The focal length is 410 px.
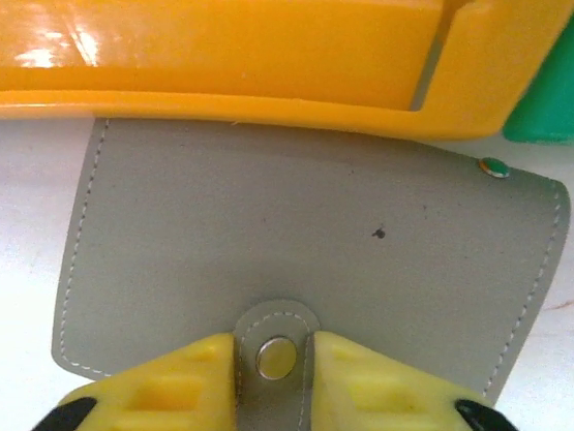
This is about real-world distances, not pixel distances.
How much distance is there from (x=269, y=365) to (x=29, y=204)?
8.4 cm

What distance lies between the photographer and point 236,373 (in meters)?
0.07

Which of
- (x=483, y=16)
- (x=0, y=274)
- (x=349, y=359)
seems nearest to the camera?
(x=483, y=16)

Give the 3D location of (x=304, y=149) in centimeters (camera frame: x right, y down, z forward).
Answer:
(0.4, -1.5, 9.2)

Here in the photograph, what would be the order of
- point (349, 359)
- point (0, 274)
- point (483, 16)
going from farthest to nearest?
point (0, 274) → point (349, 359) → point (483, 16)

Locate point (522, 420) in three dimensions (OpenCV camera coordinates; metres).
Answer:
(0.061, 0.053, 0.107)

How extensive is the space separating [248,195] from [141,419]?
0.05 metres

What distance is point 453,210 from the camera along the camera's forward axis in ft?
0.31

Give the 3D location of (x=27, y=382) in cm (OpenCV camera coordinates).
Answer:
(-7.9, 5.1, 12.0)

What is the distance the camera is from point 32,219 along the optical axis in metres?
0.12

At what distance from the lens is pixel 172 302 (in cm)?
9.4

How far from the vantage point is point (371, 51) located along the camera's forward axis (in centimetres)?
6.4

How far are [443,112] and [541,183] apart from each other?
4.5 cm

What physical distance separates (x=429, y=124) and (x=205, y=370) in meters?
0.06

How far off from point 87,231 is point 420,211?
3.04 inches

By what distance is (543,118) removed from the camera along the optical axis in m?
0.07

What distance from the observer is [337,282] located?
9.4cm

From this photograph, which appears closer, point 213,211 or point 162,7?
point 162,7

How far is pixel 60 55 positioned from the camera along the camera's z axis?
7.0 cm

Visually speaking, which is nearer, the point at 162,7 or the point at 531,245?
the point at 162,7

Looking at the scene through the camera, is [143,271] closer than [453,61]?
No

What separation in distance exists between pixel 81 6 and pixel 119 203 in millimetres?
43

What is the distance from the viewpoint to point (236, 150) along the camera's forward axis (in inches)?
3.59
